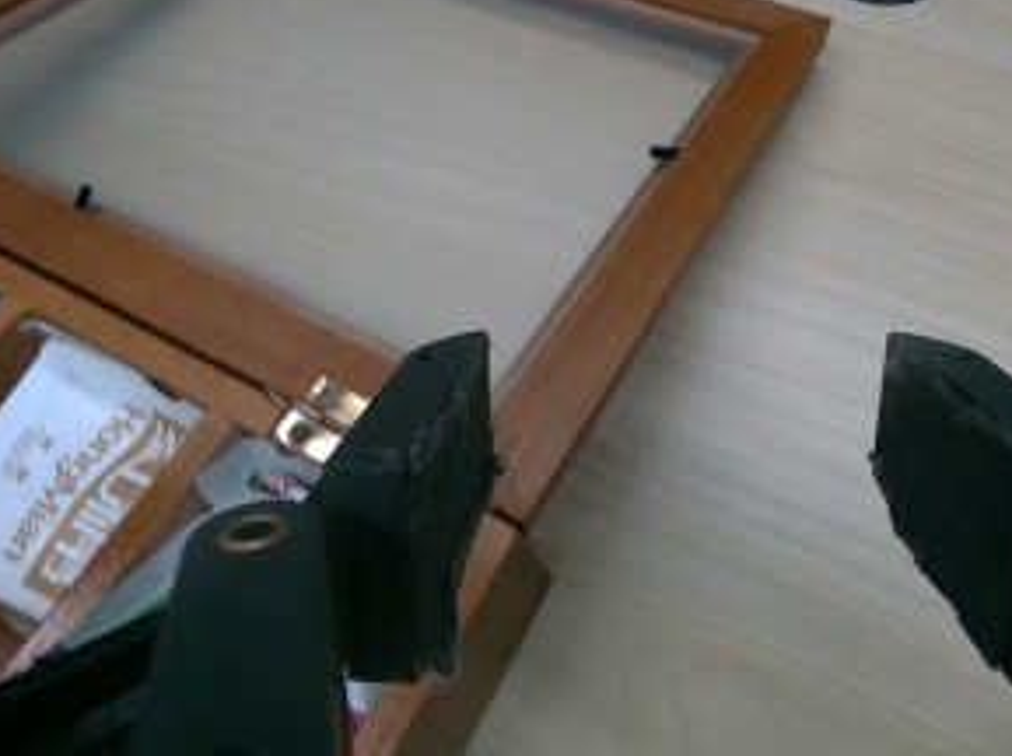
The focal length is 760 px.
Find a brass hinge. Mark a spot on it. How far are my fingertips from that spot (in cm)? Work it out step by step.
Where the fingertips would meet: at (678, 379), depth ≈ 11.2 cm
Brass hinge: at (313, 428), depth ≈ 15.2 cm
Ahead = object depth - fingertip depth = 15.2 - 11.2 = 4.0 cm
Right of the fingertips ≈ -7.0 cm
Down from the fingertips ≈ 1.2 cm
Total distance = √(ahead² + right² + down²) = √(4.0² + (-7.0)² + 1.2²) = 8.2 cm
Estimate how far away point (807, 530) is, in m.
0.189
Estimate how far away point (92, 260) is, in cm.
17.9
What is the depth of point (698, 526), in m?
0.191
